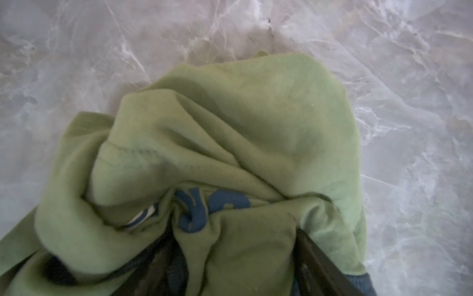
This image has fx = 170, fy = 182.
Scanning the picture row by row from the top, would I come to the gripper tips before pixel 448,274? Yes.
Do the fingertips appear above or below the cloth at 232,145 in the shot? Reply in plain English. In the shot, the fingertips are below the cloth at 232,145.
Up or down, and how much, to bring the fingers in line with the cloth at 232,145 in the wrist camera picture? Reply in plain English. Aligning the fingers with the cloth at 232,145, as seen in the wrist camera, takes a vertical move of 5.1 centimetres up.
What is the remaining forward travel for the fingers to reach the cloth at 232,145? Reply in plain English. Looking down the gripper's axis, the fingertips are behind the cloth at 232,145 by 1.3 centimetres.
